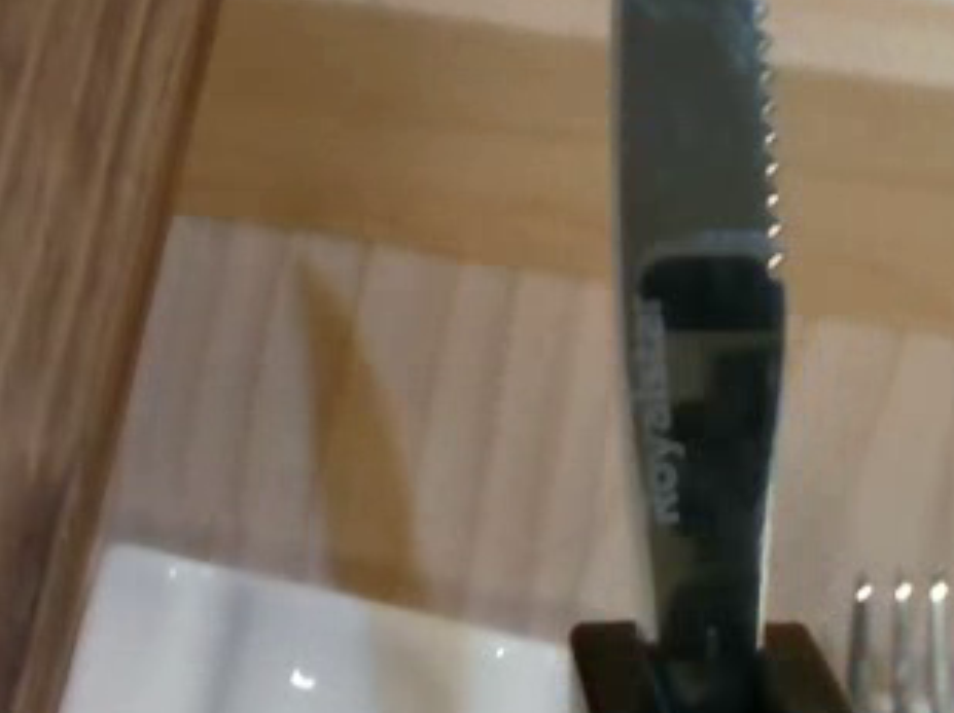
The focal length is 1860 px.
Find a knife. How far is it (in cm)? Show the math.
Location: (690, 81)
Opposite edges: (619, 203), (777, 198)
Size in pixels = sqrt((777 - 619)**2 + (203 - 198)**2) = 158 px
Real size ~ 1.3 cm
Depth = focal length * real size / size in pixels = 1860 * 1.3 / 158 = 15.3 cm
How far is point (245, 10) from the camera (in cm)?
29.3
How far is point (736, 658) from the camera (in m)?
0.171
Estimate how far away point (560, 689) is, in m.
0.312
